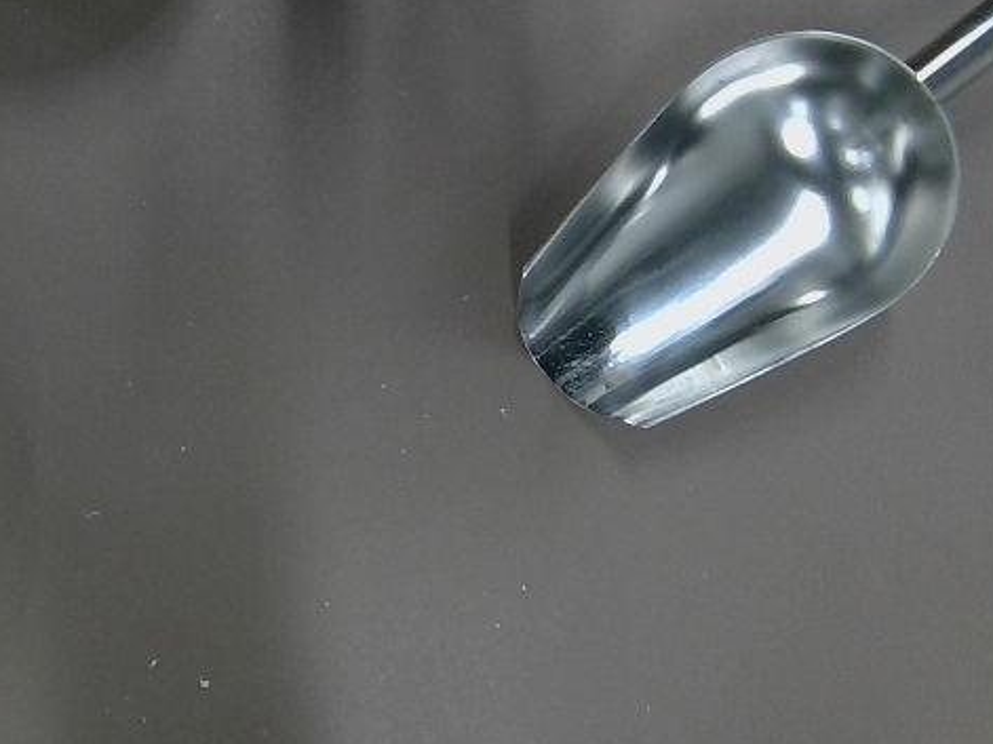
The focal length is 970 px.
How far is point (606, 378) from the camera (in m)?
0.341
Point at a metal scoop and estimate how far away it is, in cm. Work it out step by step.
Location: (783, 203)
Endpoints: (741, 48), (874, 314)
Apparent size = sqrt((874 - 741)^2 + (314 - 48)^2) = 297 px
True size: about 9.9 cm
Depth = focal length * true size / apparent size = 970 * 9.9 / 297 = 32.3 cm
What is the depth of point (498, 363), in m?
0.351
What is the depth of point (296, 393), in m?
0.350
